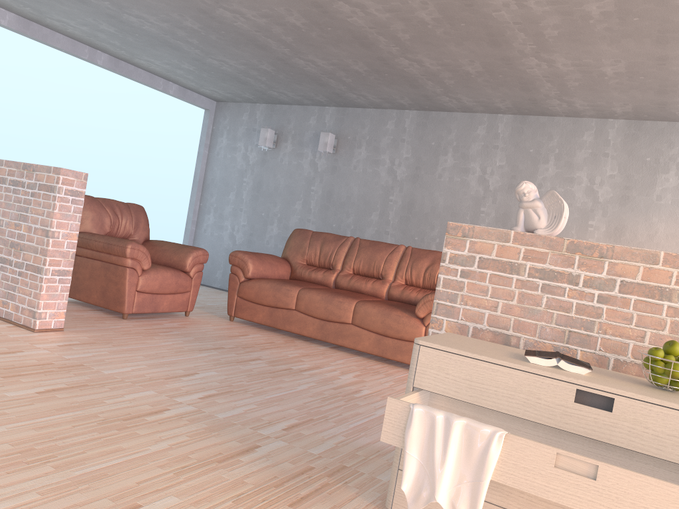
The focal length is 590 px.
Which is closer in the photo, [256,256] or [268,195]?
[256,256]

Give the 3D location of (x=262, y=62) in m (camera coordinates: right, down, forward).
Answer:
(-0.74, -1.85, 5.67)

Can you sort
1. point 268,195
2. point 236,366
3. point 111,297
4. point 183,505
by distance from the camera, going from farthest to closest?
1. point 268,195
2. point 111,297
3. point 236,366
4. point 183,505

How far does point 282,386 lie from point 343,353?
1.37 metres

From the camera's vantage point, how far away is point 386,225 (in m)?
6.61

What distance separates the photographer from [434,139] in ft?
21.0

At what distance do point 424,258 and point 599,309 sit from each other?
318cm

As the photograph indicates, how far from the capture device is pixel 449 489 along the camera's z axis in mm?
1704

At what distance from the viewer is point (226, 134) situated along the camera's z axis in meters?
7.82

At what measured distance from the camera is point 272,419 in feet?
9.27

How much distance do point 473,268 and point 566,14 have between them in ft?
6.73

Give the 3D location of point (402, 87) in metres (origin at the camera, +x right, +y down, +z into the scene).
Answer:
(0.61, -1.62, 5.72)

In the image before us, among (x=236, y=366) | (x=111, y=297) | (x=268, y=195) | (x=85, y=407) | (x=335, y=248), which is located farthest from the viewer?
(x=268, y=195)

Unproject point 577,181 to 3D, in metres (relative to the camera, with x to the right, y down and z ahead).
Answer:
(2.29, -0.70, 5.67)

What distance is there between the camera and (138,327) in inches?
174

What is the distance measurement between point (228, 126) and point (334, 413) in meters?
5.55

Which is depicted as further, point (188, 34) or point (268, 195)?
point (268, 195)

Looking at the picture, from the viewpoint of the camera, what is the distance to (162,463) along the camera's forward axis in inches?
83.4

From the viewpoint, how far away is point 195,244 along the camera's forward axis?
7966mm

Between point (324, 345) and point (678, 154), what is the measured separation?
11.8 ft

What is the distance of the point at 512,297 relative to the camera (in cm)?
231

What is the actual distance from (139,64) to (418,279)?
4.00 metres

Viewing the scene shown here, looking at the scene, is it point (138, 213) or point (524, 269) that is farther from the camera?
point (138, 213)
